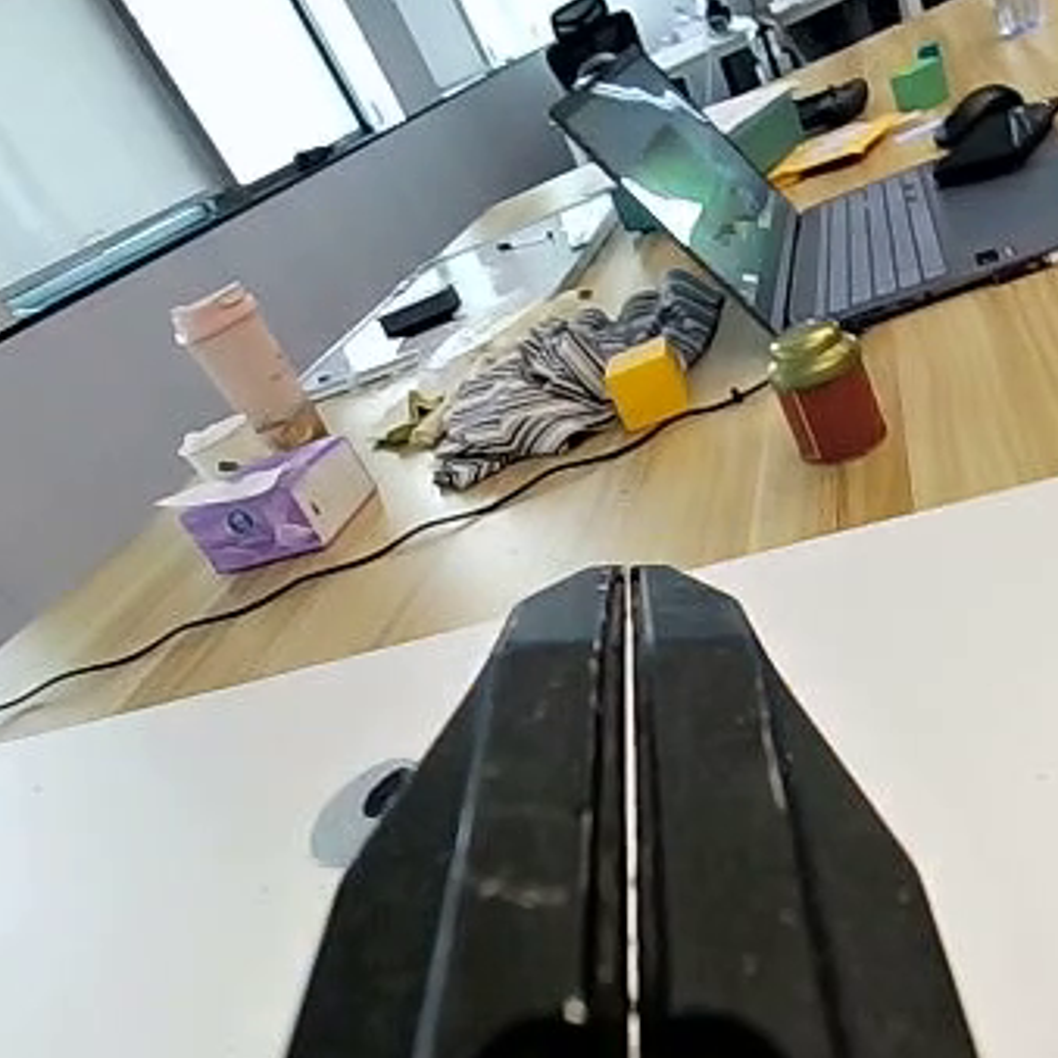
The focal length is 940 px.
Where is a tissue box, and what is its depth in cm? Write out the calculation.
Pixel: (285, 504)
Endpoints: (196, 542), (367, 474)
Size in the image = √((367 - 196)² + (542 - 474)²) = 184 px
Actual size ≈ 15.4 cm
Distance = focal length · actual size / size in the image = 940 · 15.4 / 184 = 78.7 cm
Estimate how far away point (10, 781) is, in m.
0.627
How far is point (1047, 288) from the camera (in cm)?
60.4
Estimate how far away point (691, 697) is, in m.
0.070
